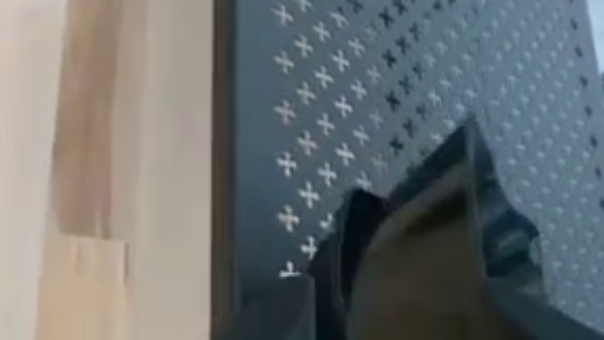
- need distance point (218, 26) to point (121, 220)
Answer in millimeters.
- Approximately 153 millimeters.
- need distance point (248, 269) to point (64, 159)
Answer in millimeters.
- Approximately 170 millimeters.
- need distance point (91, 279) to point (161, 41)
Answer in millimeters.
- Approximately 133 millimeters.
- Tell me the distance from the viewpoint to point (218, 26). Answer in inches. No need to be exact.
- Point (218, 26) sits about 8 inches away.
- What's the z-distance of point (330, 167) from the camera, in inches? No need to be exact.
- The camera is 8 inches from point (330, 167).
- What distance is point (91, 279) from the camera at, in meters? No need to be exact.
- 0.31 meters.
